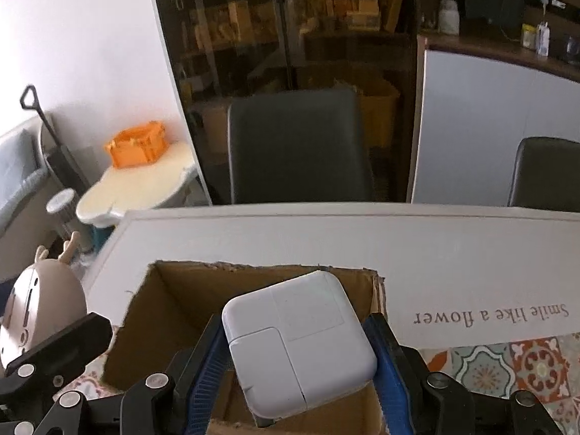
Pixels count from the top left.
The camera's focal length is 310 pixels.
What's the actual width across the white charger at x=300, y=344?
A. 43 millimetres B. 29 millimetres
A
If you stretched a string from the clock at x=40, y=314 straight to the box at x=171, y=314, how long would it be?
A. 252 millimetres B. 148 millimetres C. 430 millimetres D. 734 millimetres
A
Depth estimate for the clock at x=40, y=314, please.
A. 94 millimetres B. 54 millimetres
A
Along the viewing direction, how far away is the box at x=171, y=314?
A. 584 millimetres B. 337 millimetres
B
